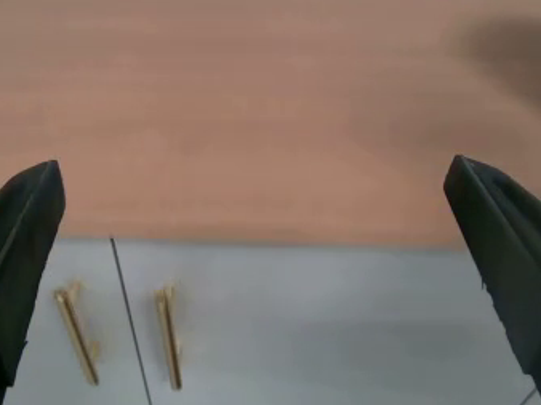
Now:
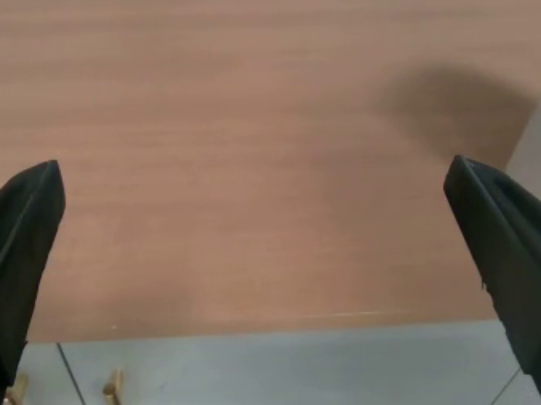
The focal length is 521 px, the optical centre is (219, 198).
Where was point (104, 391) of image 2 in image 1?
[155, 299]
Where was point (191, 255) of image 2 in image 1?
[251, 167]
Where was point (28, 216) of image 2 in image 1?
on the gripper
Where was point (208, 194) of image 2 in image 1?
[271, 117]
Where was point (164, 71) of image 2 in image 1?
[228, 11]
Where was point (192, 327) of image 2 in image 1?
[251, 229]
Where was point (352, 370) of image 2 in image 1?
[410, 306]
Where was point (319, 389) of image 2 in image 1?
[371, 327]
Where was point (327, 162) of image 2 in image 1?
[394, 96]
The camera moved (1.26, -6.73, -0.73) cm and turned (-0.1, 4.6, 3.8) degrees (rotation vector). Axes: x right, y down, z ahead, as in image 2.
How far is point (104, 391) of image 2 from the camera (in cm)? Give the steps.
Same point in image 1: (155, 299)
Lens distortion: small
Corrected for the turn = (155, 299) rotated by (0.1, -4.6, -3.8) degrees = (119, 305)
Disparity in y = 305 - 391 = -86 px
Pixels from centre = 305 - 198 = 107 px
Depth = (focal length * move down - pixels from centre * move ahead) / disparity = (521 * (-6.73) - 107 * (-0.73)) / (-86) = (-3506.33 - (-78.11)) / (-86) = -3428.22 / (-86) = 39.9 cm
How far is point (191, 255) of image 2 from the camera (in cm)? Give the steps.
Same point in image 1: (251, 167)
Lens distortion: small
Corrected for the turn = (251, 167) rotated by (0.1, -4.6, -3.8) degrees = (207, 165)
Disparity in y = 165 - 255 = -90 px
Pixels from centre = 165 - 198 = -33 px
Depth = (focal length * move down - pixels from centre * move ahead) / disparity = (521 * (-6.73) - (-33) * (-0.73)) / (-90) = (-3506.33 - 24.09) / (-90) = -3530.42 / (-90) = 39.2 cm
